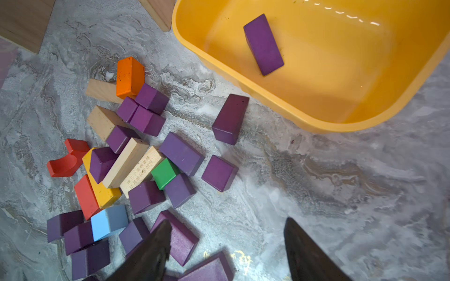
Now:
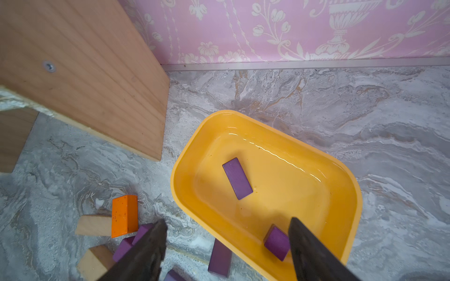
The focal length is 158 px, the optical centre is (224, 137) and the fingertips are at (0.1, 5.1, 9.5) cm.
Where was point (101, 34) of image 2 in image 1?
out of view
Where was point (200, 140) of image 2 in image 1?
out of view
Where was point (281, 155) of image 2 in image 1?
[329, 3]
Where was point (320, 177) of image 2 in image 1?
[385, 23]
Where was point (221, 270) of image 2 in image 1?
[228, 125]
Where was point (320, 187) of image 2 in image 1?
[381, 41]
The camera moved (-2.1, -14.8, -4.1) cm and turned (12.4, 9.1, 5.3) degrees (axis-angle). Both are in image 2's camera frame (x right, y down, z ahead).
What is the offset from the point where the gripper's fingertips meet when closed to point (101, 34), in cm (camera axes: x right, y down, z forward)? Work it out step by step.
Same point in image 1: out of view, so can't triangulate
Depth by eye ≈ 21.0 cm
Right of the camera ≈ -16.5 cm
Down from the camera ≈ -12.8 cm
From the fingertips = (right, down, depth) − fingertips = (-16.5, -12.8, 21.0) − (0.1, 5.1, 9.5) = (-16.6, -17.9, 11.5) cm
Between the fingers? no
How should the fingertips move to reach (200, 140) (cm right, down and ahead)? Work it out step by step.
Same point in image 1: out of view, so can't triangulate
Depth by eye ≈ 28.0 cm
Right of the camera = (x − centre x) × depth / focal length = (200 − 224) × 28.0 / 158 = -4.3 cm
Down from the camera = (y − centre y) × depth / focal length = (140 − 137) × 28.0 / 158 = 0.5 cm
From the fingertips = (right, down, depth) − fingertips = (-4.3, 0.5, 28.0) − (0.1, 5.1, 9.5) = (-4.4, -4.6, 18.5) cm
Between the fingers? no
